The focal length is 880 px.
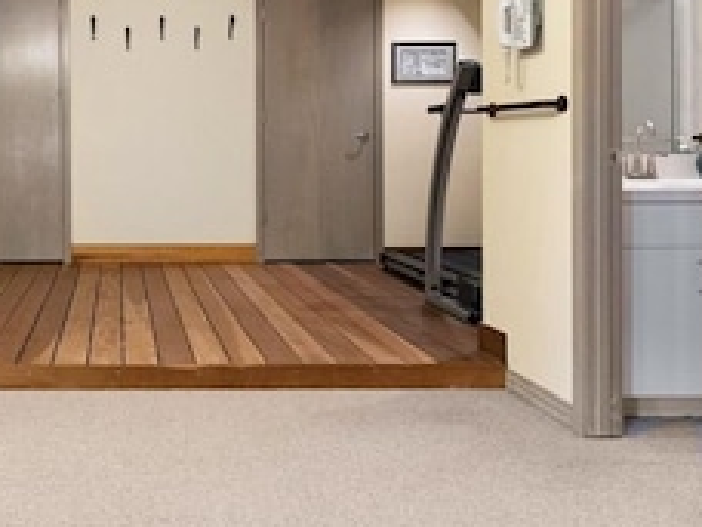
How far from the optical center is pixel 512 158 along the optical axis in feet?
12.9

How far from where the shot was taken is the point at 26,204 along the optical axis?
637cm

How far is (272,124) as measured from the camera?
267 inches

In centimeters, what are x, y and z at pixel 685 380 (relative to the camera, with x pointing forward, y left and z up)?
(373, -113, -39)

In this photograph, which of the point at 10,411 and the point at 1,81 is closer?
the point at 10,411

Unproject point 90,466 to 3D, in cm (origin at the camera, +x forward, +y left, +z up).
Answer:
(282, 85, -66)

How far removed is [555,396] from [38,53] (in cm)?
447

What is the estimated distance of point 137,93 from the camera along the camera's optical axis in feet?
21.2

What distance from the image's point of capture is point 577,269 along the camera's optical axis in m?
3.46

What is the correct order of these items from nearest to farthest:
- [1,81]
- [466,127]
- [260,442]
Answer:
[260,442] → [1,81] → [466,127]

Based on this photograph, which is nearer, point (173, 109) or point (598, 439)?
point (598, 439)

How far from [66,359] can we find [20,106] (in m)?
3.28

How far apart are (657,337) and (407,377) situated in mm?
925

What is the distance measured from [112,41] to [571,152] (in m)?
4.09

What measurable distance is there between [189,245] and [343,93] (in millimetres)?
1662

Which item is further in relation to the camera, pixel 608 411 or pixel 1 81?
pixel 1 81

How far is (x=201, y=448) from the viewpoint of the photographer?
308 centimetres

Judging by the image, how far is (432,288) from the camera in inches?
202

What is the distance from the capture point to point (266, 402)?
3645 millimetres

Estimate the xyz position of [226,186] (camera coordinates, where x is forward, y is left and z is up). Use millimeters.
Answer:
(6771, 987, 597)

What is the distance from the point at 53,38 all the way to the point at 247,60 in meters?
1.50

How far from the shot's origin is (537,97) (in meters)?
3.69

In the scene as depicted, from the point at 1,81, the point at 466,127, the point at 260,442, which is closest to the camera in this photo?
the point at 260,442
